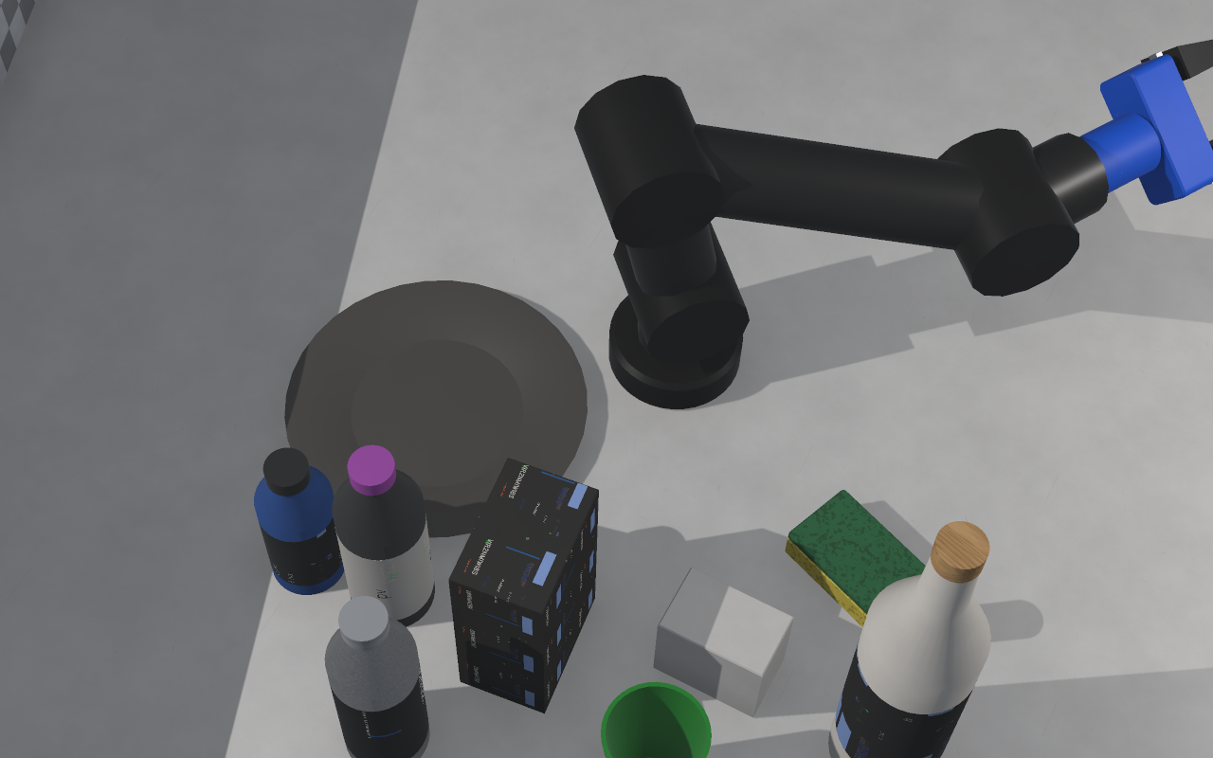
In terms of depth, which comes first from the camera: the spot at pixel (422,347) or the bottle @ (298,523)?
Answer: The bottle @ (298,523).
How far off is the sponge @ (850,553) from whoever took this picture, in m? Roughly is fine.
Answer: 1.3 m.
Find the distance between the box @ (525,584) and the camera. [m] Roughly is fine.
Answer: 1.2 m.
